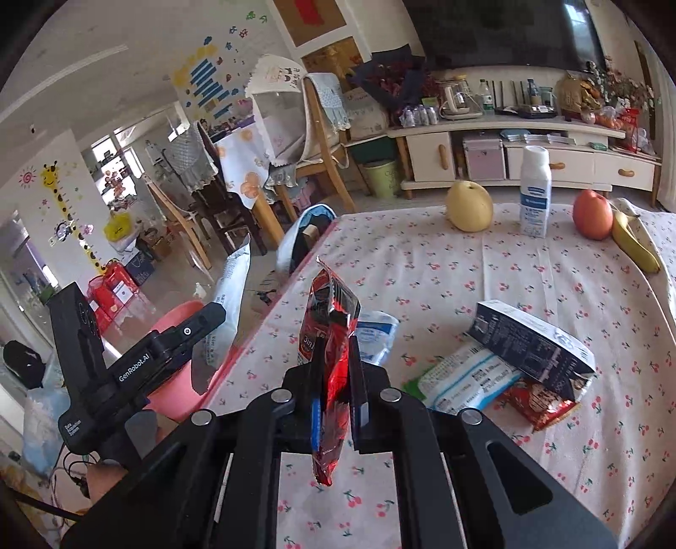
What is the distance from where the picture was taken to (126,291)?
2193 mm

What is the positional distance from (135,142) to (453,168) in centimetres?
567.8

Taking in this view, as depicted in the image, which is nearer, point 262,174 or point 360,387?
point 360,387

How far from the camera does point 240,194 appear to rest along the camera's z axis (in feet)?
4.188

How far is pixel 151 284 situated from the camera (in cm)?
231.1

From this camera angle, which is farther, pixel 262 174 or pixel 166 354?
pixel 262 174

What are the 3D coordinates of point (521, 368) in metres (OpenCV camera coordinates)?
(0.155, 0.076, 0.172)

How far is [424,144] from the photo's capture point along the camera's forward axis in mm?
1223

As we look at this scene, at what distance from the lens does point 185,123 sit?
350.2 centimetres

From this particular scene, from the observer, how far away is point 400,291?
339mm

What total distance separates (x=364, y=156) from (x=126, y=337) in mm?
2342

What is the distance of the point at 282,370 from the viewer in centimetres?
30.0

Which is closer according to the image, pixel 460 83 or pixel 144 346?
pixel 144 346

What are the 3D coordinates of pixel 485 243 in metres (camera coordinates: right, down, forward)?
(0.219, -0.054, 0.346)

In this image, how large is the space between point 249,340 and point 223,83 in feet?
7.940

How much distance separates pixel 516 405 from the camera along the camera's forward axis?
16.7 centimetres

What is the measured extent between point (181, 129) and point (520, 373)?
17.909 ft

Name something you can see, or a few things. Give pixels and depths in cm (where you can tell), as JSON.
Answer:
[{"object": "apple", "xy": [592, 214]}, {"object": "white bottle", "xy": [535, 192], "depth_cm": 27.3}, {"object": "dark blue carton", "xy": [532, 351], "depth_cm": 16.4}, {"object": "banana", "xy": [634, 245]}, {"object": "red foil packet", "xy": [539, 403], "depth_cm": 14.4}, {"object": "red snack wrapper", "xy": [332, 359]}]
